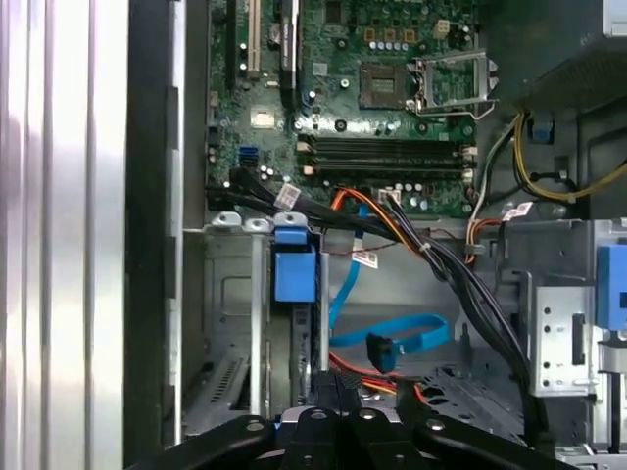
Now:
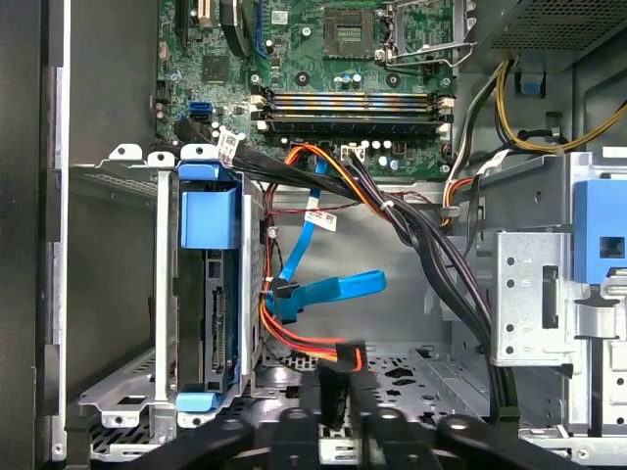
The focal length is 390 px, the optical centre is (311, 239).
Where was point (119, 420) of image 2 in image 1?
hidden
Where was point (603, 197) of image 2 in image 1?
[623, 260]
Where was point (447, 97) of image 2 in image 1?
[471, 146]
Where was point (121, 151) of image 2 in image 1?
[223, 218]
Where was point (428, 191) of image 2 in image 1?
[452, 227]
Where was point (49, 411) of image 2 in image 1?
[167, 442]
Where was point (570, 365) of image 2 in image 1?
[594, 395]
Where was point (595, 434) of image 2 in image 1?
[614, 451]
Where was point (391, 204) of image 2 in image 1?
[428, 246]
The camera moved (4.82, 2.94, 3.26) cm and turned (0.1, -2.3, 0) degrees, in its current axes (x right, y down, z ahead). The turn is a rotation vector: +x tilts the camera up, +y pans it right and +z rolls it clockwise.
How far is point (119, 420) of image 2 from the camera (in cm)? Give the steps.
In image 1: hidden, so can't triangulate
Depth: about 17.7 cm
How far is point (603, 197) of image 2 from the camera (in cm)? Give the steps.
In image 1: (623, 260)
Lens distortion: small
Without the rotation = (623, 260) rotated by (-0.1, 2.3, 0) degrees = (650, 261)
Shift in y = 261 - 197 = 64 px
Pixels from centre = 261 - 239 = 22 px
Depth = (focal length * move down - pixels from centre * move ahead) / shift = (390 * 2.94 - 22 * 3.26) / 64 = (1146.6 - 71.72) / 64 = 1074.88 / 64 = 16.8 cm
